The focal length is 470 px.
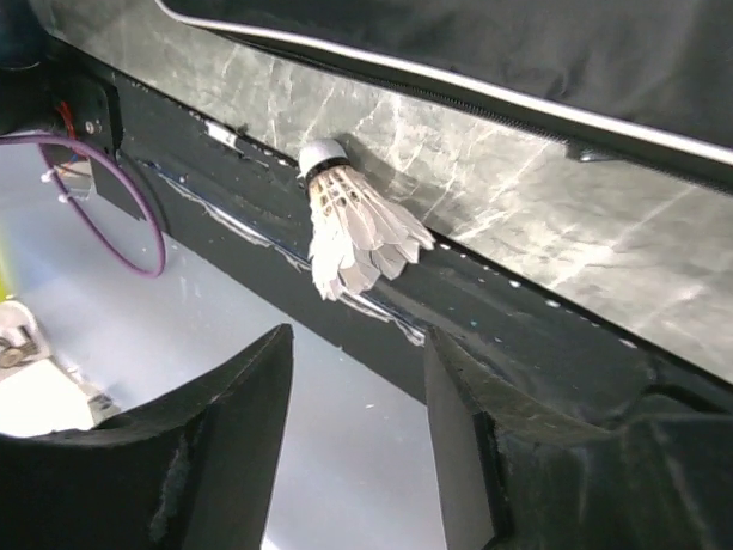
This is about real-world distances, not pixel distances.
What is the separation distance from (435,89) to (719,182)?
0.329 ft

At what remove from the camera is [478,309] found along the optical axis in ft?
0.838

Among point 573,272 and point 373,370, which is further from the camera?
point 373,370

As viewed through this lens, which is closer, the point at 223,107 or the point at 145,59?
the point at 223,107

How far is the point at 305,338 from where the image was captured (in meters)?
0.354

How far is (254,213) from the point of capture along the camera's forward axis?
0.332 meters

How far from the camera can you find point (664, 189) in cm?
18.3

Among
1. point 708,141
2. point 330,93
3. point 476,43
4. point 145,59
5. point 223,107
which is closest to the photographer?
point 708,141

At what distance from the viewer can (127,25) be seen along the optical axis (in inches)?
12.99

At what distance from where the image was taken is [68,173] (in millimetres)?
463

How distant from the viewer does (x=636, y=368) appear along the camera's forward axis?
0.715 feet

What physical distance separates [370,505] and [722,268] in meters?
0.324

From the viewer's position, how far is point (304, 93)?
26.6 centimetres

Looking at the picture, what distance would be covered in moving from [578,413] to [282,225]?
0.698ft

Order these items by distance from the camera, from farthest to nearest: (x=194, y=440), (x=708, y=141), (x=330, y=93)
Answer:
1. (x=330, y=93)
2. (x=708, y=141)
3. (x=194, y=440)

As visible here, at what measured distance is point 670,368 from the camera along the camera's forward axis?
0.210 m

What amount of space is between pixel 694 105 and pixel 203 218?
318 millimetres

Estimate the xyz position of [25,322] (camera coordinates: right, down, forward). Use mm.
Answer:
(-532, 74, 733)

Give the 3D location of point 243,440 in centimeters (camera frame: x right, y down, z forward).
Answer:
(-2.5, 3.4, 9.6)

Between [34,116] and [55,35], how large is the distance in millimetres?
69

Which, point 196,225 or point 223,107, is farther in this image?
point 196,225

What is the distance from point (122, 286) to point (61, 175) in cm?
12.5

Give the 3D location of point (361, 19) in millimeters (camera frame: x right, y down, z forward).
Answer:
(-2, -104, 190)
